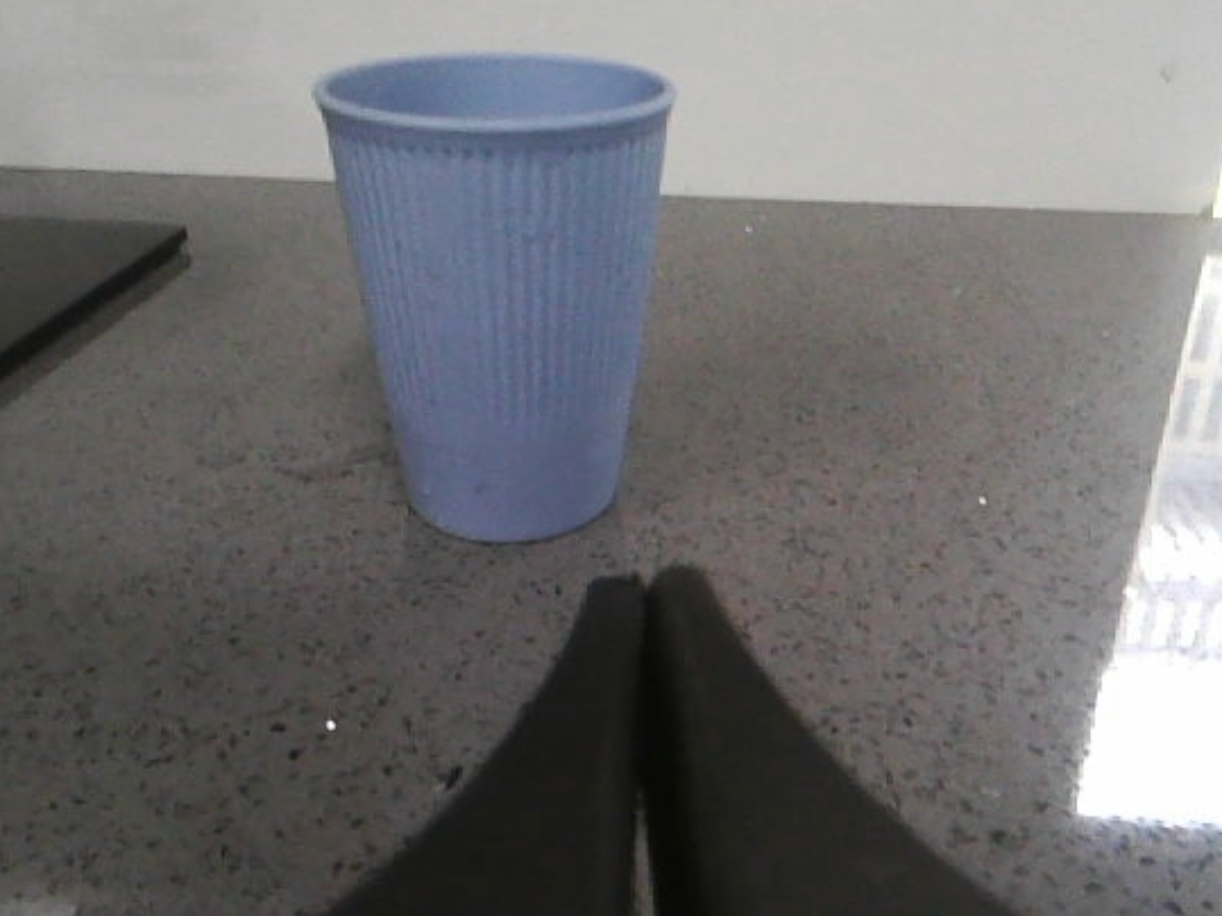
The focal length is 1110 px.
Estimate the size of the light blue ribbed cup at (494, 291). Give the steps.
Physical size ~ 12.6 cm
Endpoints: (494, 55), (494, 540)
Size in pixels = 540 - 55 = 485 px
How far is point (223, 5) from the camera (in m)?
0.538
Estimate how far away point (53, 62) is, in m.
0.555
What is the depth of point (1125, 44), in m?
0.515
